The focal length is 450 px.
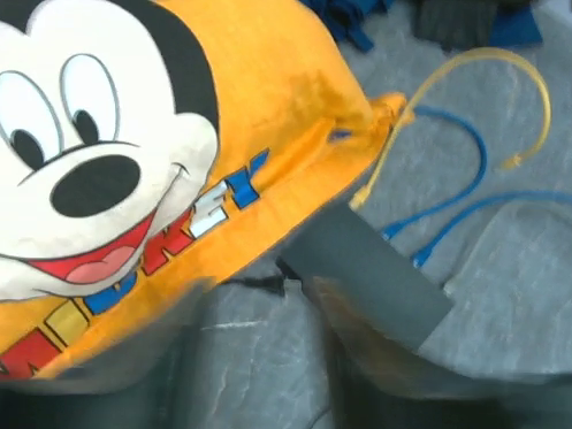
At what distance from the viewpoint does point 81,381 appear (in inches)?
2.53

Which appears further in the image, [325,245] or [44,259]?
[325,245]

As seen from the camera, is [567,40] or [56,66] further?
[567,40]

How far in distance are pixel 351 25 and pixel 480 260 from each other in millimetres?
359

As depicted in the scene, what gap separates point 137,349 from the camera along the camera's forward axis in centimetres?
8.6

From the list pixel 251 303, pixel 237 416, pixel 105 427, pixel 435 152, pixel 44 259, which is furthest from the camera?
pixel 435 152

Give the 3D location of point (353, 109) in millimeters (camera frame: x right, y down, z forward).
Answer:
(75, -116, 509)

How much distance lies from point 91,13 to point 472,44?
0.527 metres

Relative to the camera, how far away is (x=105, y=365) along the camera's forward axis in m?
0.076

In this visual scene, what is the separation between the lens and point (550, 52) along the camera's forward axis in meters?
0.712

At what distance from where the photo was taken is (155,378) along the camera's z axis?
0.084 metres

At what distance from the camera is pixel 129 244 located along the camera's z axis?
359 millimetres

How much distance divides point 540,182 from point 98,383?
2.081 ft

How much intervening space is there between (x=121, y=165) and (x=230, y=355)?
204 millimetres

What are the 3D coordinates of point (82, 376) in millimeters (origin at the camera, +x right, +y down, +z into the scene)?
(-32, 26, 69)

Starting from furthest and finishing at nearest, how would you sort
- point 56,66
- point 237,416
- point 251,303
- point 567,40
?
1. point 567,40
2. point 251,303
3. point 237,416
4. point 56,66

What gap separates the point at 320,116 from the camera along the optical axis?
19.82 inches

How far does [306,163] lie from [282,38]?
0.429 feet

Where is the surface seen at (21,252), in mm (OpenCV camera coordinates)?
(-185, 27, 304)

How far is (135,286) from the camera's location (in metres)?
0.419

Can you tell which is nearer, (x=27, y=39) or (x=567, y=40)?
(x=27, y=39)

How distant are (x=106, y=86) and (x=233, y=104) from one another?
0.351ft

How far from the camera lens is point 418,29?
2.215 ft
